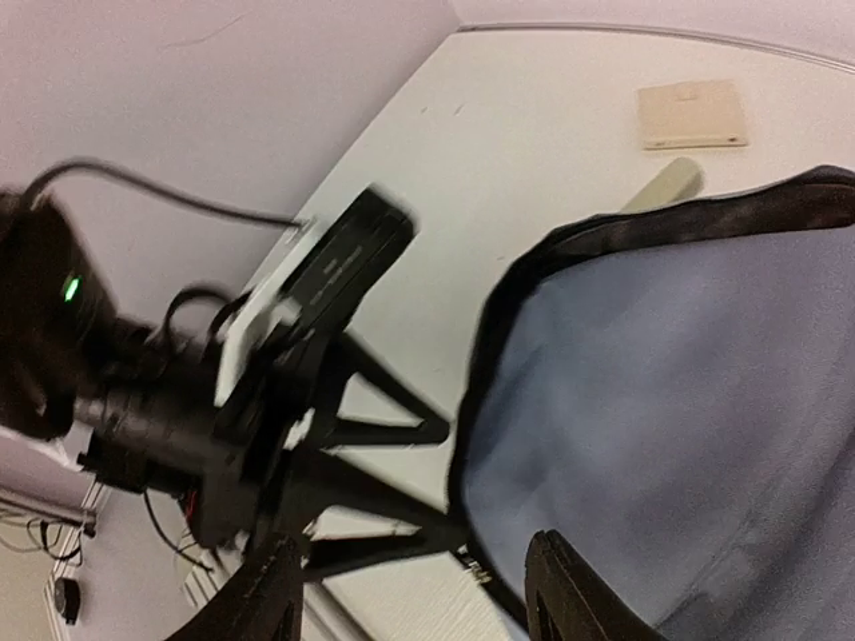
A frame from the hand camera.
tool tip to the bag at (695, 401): 165 mm.
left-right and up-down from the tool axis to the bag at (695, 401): Right 131 mm, down 32 mm.
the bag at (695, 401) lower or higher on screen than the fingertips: Higher.
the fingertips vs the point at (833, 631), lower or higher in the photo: Higher.
